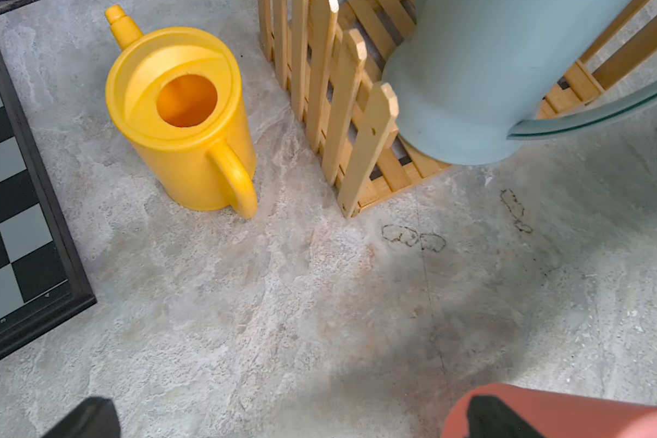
<question>I'm aiming for the yellow container at (174, 80): left or right from here?
1) left 2) right</question>
<answer>1)</answer>
<question>In the wrist-mounted camera's picture, how far above or below the tool's aim does the yellow container at (174, 80) appear?
1) 5 cm up 2) 5 cm down</question>
<answer>1)</answer>
<question>What's the along-axis gap between the gripper tips and the yellow container at (174, 80)?
1) 21 cm 2) 10 cm 3) 42 cm</question>
<answer>1)</answer>
